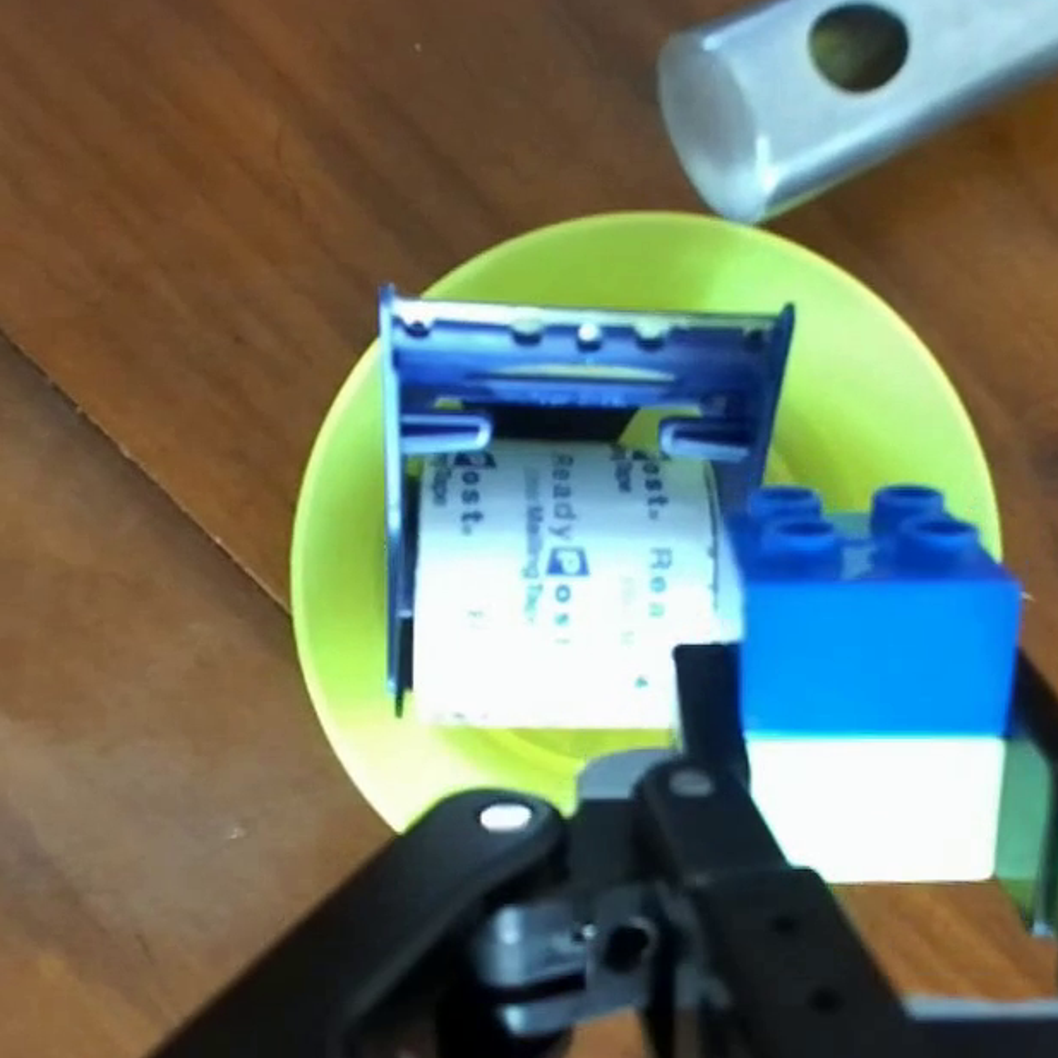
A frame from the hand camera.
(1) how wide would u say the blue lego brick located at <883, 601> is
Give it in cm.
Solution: The blue lego brick located at <883, 601>: about 3.1 cm.
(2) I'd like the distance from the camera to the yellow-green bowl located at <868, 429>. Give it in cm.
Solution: Approximately 23.6 cm.
